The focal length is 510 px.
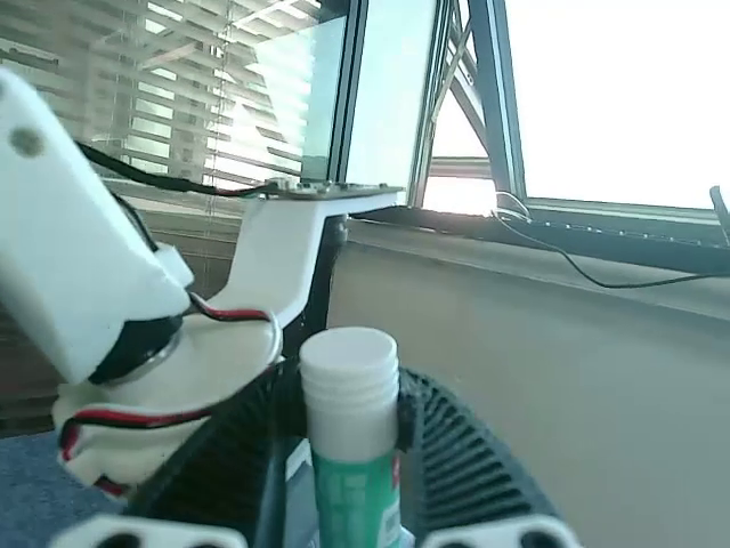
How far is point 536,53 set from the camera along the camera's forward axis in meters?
0.972

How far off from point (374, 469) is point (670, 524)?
437mm

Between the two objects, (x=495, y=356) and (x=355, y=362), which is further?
(x=495, y=356)

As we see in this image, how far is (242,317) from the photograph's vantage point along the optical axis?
149mm

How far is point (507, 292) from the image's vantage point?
571 millimetres

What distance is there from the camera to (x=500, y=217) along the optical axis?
0.563m

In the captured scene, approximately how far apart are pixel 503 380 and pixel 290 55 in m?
0.545

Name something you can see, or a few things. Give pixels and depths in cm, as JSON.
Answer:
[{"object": "glue stick", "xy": [351, 481], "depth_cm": 11.6}]

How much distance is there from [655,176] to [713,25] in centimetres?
22.3

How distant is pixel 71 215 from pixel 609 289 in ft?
1.486

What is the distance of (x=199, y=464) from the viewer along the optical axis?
0.088m

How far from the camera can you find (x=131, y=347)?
12.7 cm

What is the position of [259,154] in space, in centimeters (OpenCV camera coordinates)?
(-17.2, -17.4, 74.7)

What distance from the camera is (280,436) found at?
0.102m

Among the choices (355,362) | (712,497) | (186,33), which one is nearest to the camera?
(355,362)

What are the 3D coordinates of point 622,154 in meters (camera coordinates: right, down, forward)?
(0.406, -0.200, 0.859)

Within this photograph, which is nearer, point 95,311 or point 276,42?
point 95,311

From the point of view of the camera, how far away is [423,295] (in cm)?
67.4
